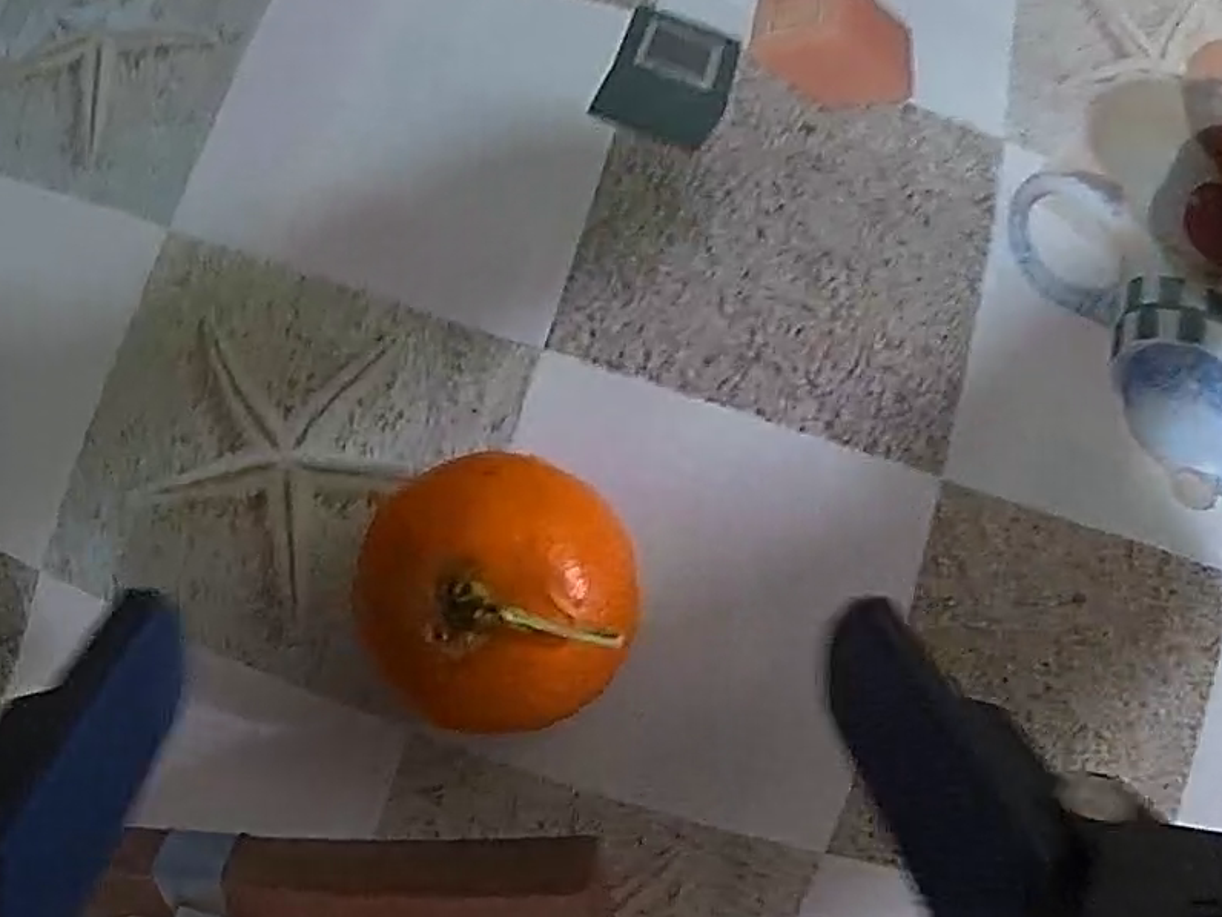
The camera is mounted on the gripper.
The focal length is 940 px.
Width-wise, the small orange located at (493, 587) comes in at 0.04 meters.
Relative to the camera, the small orange located at (493, 587) sits at a depth of 0.10 meters.
